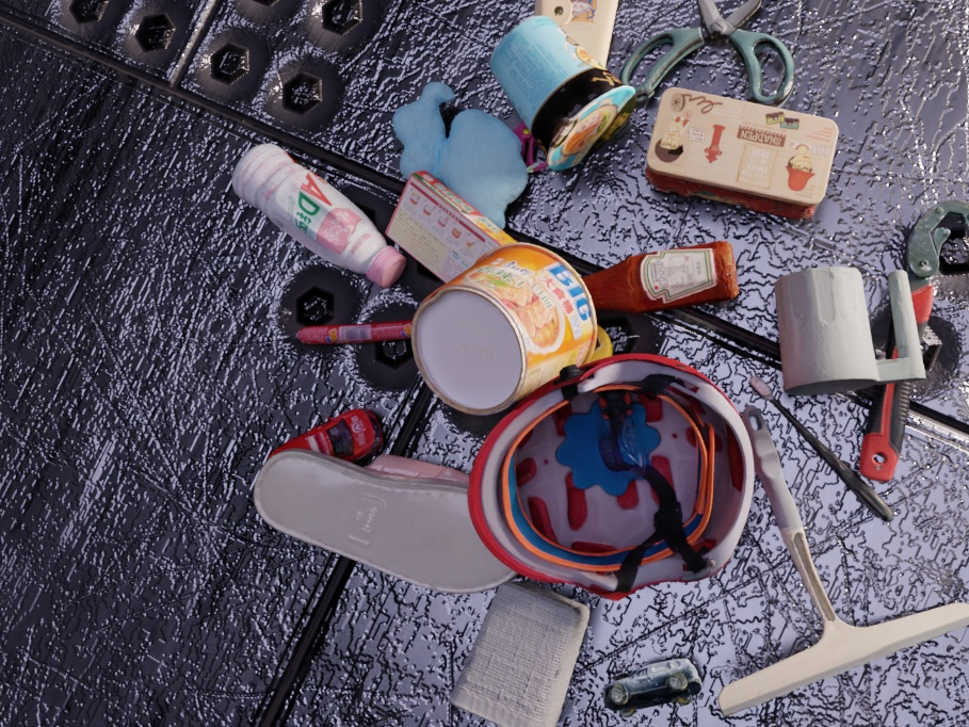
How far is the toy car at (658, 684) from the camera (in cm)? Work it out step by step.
Opposite edges: (603, 698), (700, 677)
Physical span ≈ 9.0 cm
Apparent span = √((700 - 603)² + (698 - 677)²) = 99 px
Focal length ≈ 980 px
Distance from the camera = focal length · physical span / apparent span = 980 · 9.0 / 99 = 89.1 cm
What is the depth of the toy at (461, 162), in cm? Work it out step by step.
Opposite edges: (393, 114), (527, 184)
Physical span ≈ 15.3 cm
Apparent span = √((527 - 393)² + (184 - 114)²) = 151 px
Distance from the camera = focal length · physical span / apparent span = 980 · 15.3 / 151 = 99.3 cm
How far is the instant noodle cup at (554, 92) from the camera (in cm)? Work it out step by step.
Opposite edges: (508, 32), (601, 143)
Physical span ≈ 14.2 cm
Apparent span = √((601 - 508)² + (143 - 32)²) = 145 px
Distance from the camera = focal length · physical span / apparent span = 980 · 14.2 / 145 = 96.0 cm
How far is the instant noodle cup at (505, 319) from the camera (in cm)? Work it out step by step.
Opposite edges: (420, 375), (583, 281)
Physical span ≈ 17.3 cm
Apparent span = √((583 - 420)² + (375 - 281)²) = 188 px
Distance from the camera = focal length · physical span / apparent span = 980 · 17.3 / 188 = 90.2 cm
